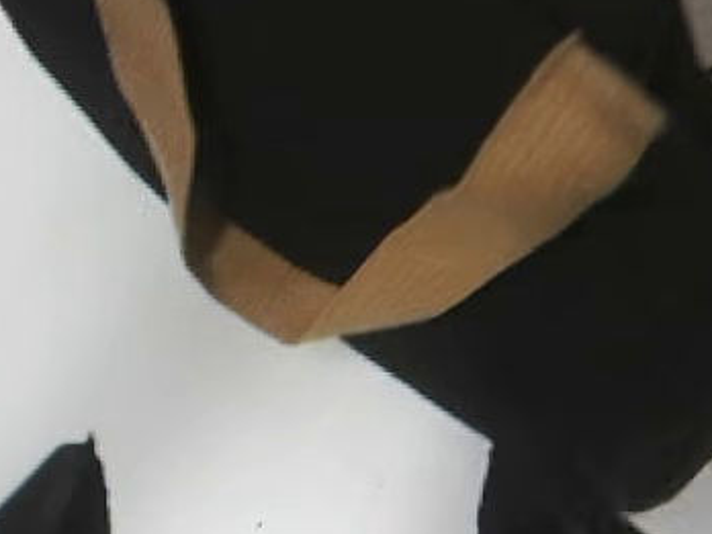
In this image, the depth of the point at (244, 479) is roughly 361 mm.
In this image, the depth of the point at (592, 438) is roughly 256 mm.
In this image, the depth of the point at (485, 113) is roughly 206 mm.
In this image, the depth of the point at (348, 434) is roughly 358 mm.
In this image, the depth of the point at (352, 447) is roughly 357 mm.
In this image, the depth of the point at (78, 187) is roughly 401 mm.
